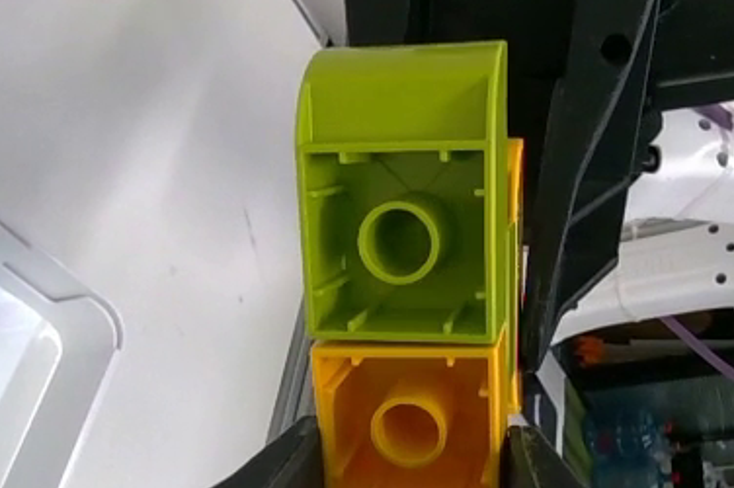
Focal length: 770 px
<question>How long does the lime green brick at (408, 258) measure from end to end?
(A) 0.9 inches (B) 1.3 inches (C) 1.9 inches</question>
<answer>C</answer>
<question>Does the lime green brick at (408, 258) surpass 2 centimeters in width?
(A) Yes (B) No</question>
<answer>A</answer>
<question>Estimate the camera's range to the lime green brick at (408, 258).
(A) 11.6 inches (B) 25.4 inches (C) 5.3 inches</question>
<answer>C</answer>
